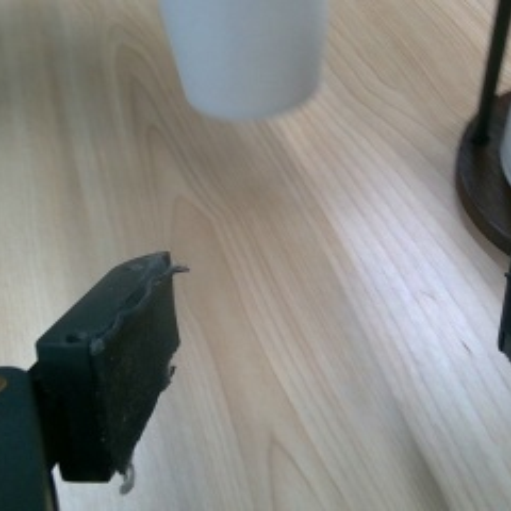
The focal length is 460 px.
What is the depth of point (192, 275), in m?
0.207
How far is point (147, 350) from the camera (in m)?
0.083
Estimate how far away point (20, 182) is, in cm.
25.4
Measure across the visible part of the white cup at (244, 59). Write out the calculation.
Actual span ≈ 5.1 cm
Endpoints: (175, 59), (320, 59)
Apparent span = 320 - 175 = 145 px
